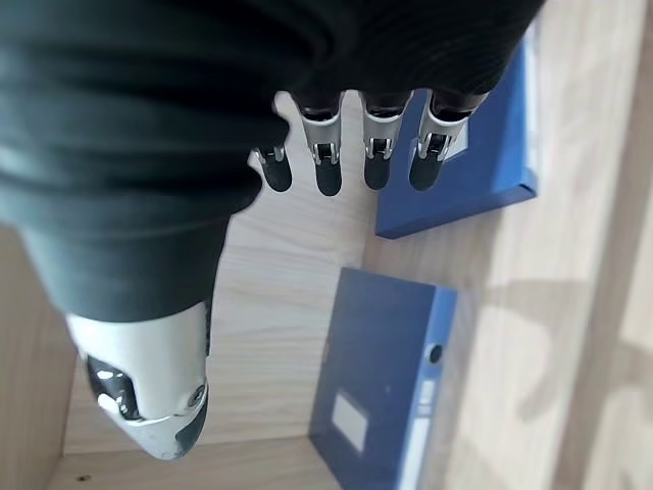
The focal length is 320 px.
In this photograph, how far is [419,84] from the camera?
7.7 cm

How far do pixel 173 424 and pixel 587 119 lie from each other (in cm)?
40.3

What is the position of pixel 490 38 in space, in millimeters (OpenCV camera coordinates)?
(36, -44, 64)

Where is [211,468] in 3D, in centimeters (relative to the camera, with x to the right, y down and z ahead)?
(-12.1, 25.3, 39.4)

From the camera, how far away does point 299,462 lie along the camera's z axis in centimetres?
45.0

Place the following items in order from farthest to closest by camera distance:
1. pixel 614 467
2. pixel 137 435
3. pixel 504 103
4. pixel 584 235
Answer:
pixel 614 467 → pixel 504 103 → pixel 584 235 → pixel 137 435

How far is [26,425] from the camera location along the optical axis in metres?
0.264

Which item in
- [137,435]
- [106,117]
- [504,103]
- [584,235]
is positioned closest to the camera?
[106,117]

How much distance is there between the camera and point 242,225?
1.535 ft

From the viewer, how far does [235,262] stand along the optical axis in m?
0.469

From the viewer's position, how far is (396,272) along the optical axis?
474 millimetres

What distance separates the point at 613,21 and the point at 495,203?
7.51 inches

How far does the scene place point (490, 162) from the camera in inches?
13.62

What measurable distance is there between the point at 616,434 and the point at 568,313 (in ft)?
1.323

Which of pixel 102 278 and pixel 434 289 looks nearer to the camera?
pixel 102 278

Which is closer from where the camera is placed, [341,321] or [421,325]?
[421,325]

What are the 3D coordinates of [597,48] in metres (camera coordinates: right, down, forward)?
(0.272, -0.202, 0.302)

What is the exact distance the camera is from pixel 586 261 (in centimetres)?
28.1

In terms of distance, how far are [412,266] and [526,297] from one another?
0.151 metres

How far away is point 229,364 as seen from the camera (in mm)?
480

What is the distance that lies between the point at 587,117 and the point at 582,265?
5.52 inches

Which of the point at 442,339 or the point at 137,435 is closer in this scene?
the point at 137,435

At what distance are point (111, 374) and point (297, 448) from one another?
0.485 meters
